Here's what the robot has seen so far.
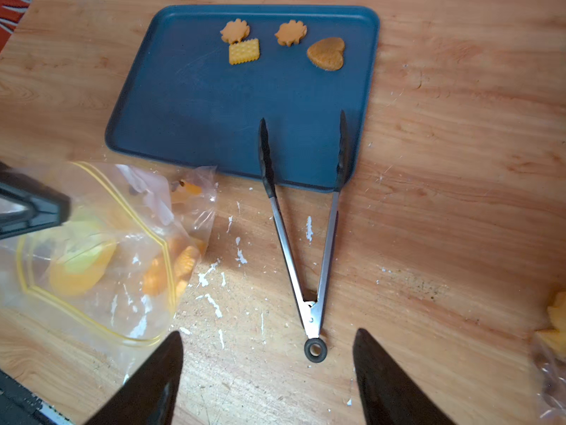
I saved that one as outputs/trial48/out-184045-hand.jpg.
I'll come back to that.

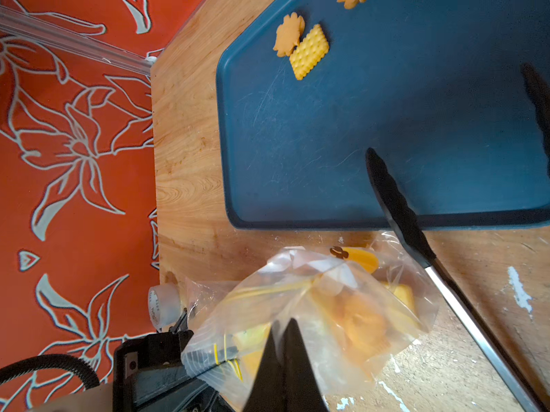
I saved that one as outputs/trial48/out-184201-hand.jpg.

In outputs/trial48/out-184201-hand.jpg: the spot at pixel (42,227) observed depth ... 56 cm.
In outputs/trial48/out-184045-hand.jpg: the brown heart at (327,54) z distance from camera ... 33 cm.
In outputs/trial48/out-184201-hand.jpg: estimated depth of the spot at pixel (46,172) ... 57 cm.
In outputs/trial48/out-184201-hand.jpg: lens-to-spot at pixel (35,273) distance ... 55 cm.
